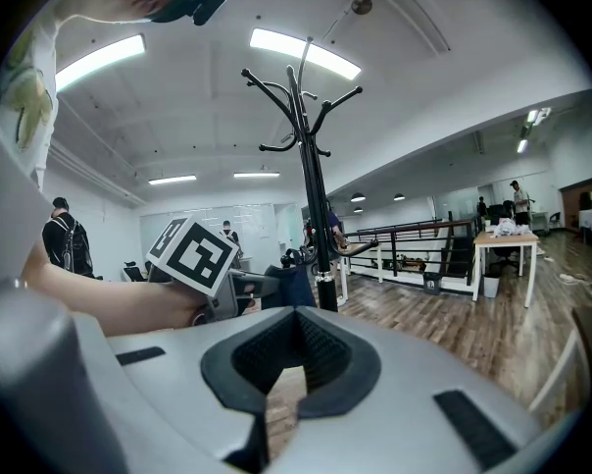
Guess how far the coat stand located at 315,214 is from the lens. Roughly 378 mm from the viewpoint.
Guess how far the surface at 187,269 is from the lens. Roughly 117 mm from the viewpoint.
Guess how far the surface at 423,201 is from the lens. Roughly 3290 mm from the viewpoint.
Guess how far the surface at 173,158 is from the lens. Roughly 2973 mm from the viewpoint.
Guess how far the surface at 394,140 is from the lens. Roughly 1907 mm from the viewpoint.
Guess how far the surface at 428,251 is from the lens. Roughly 2538 mm from the viewpoint.
